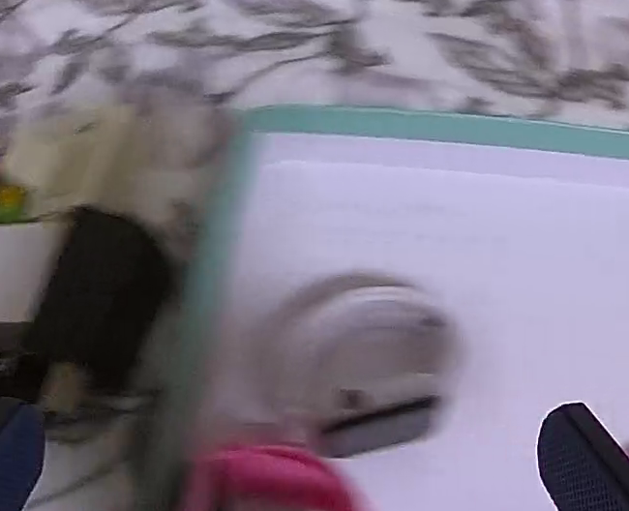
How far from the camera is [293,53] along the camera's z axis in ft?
0.865

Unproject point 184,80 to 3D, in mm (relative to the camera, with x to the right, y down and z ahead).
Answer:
(-59, -80, 261)

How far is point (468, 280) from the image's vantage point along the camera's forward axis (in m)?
0.204

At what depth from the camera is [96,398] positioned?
0.195 metres

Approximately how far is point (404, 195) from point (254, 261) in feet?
0.202

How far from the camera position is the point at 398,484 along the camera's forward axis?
0.174 m

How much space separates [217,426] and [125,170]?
104 mm

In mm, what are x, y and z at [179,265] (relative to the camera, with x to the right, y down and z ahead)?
(-50, 4, 218)

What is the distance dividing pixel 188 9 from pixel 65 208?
144mm

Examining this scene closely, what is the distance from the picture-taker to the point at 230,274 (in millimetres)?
211

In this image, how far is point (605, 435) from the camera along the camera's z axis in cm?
8.9

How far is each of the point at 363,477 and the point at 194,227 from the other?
0.367 feet

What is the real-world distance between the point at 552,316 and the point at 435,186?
0.066 m

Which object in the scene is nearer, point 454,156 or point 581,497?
point 581,497

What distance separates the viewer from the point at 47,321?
0.170 m

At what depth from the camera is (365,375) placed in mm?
191

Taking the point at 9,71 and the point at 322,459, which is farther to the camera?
the point at 9,71

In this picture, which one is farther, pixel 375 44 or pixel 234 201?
pixel 375 44

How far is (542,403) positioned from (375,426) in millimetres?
63

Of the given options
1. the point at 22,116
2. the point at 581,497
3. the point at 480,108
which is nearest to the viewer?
the point at 581,497

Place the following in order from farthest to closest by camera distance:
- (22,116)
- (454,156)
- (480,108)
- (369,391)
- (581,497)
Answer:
(22,116) → (480,108) → (454,156) → (369,391) → (581,497)

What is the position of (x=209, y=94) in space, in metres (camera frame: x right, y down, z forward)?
(-0.046, -0.072, 0.255)

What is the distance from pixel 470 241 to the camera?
0.211m
